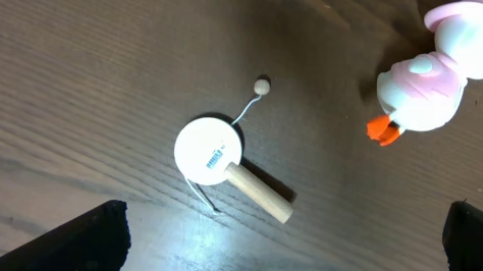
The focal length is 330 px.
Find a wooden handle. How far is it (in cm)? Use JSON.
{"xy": [244, 179], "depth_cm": 24.5}
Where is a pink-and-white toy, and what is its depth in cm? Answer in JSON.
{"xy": [479, 35], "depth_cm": 21.4}
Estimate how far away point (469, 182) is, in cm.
26.8
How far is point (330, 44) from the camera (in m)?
0.261
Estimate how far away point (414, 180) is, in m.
0.265
